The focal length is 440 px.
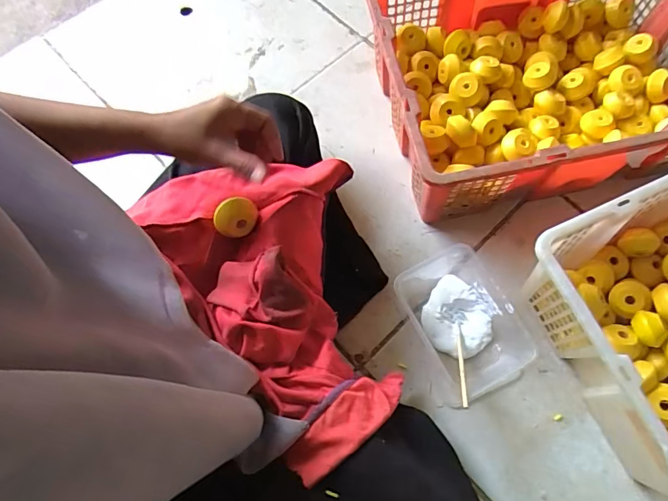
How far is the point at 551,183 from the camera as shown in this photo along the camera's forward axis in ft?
1.902

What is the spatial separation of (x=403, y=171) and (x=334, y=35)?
285mm

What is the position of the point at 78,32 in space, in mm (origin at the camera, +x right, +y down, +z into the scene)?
(-441, -380, 813)

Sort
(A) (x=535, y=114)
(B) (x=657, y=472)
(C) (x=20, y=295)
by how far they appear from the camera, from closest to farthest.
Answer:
(C) (x=20, y=295) → (B) (x=657, y=472) → (A) (x=535, y=114)

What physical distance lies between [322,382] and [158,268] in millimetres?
205

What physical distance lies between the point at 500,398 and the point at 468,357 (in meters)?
0.066

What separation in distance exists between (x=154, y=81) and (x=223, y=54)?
12.4cm

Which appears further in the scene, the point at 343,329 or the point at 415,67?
the point at 415,67

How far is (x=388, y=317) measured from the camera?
0.601 m

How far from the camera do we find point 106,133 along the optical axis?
1.422 ft

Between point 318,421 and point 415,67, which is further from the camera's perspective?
point 415,67

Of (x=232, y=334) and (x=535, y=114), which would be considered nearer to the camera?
(x=232, y=334)

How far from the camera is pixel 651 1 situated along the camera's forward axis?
0.674 m

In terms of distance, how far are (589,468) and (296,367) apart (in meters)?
0.384

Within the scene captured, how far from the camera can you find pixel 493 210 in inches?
25.02

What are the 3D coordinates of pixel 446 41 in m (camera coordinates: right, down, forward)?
(0.173, -0.319, 0.666)

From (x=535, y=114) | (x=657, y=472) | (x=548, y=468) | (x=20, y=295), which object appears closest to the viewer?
(x=20, y=295)

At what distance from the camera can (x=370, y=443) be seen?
0.448m

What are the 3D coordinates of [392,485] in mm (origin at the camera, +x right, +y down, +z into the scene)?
(56, 225, 423)

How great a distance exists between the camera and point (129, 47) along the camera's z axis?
2.604 ft

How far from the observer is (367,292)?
650 mm

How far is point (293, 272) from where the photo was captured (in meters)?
0.502

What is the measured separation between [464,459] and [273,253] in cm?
35.2
